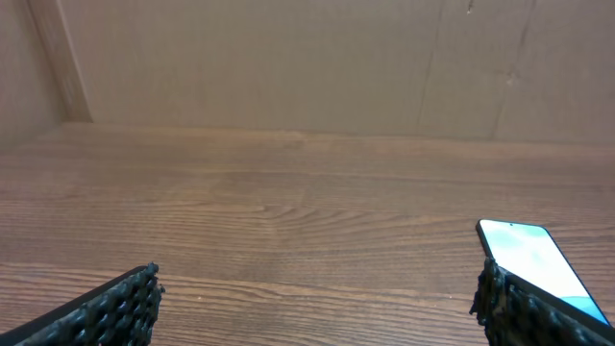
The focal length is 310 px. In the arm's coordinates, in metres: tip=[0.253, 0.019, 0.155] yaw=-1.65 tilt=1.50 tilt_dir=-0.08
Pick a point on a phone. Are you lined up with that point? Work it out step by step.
Phone: pixel (528, 255)
Spot straight below the gripper: below the picture
Error right in the picture ≈ 0.238 m
Error up in the picture ≈ 0.173 m
Picture right, in the arm's axes = (cos(yaw), sin(yaw)) = (cos(-1.65), sin(-1.65)) = (-0.079, -0.997)
Picture up, in the arm's axes = (-sin(yaw), cos(yaw)) = (0.997, -0.079)
Move = error right · picture right + error up · picture up = 0.238 · (-0.079, -0.997) + 0.173 · (0.997, -0.079) = (0.154, -0.251) m
New position = tip + move = (0.253, 0.019) + (0.154, -0.251) = (0.407, -0.232) m
Distance to move = √(0.154² + (-0.251)²) = 0.294 m
Lined up (within 0.02 m)? 0.294 ≥ 0.02, so no
